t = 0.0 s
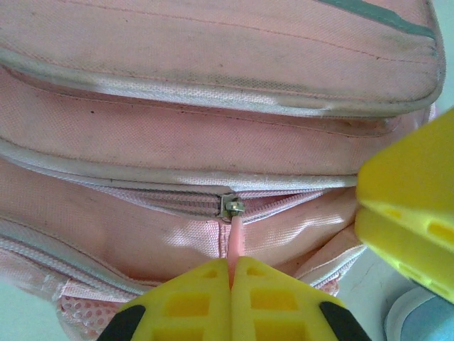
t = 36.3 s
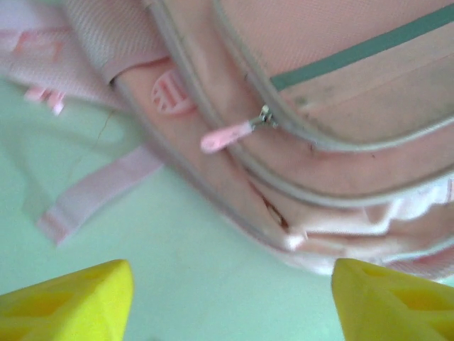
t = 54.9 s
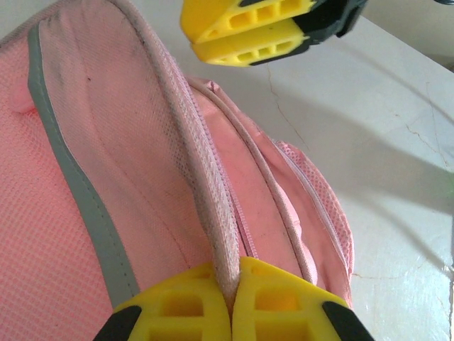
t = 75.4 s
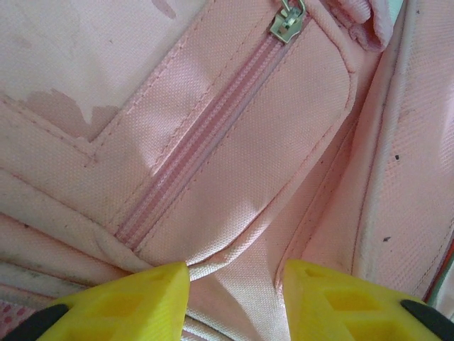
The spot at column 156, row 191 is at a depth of 86 mm.
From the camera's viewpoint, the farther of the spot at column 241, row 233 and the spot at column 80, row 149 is the spot at column 241, row 233.
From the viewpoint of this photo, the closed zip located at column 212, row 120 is 90 mm away.
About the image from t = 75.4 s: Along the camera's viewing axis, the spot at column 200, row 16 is 85 mm out.
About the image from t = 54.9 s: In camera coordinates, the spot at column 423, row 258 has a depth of 315 mm.
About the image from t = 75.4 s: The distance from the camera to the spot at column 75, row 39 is 73 mm.
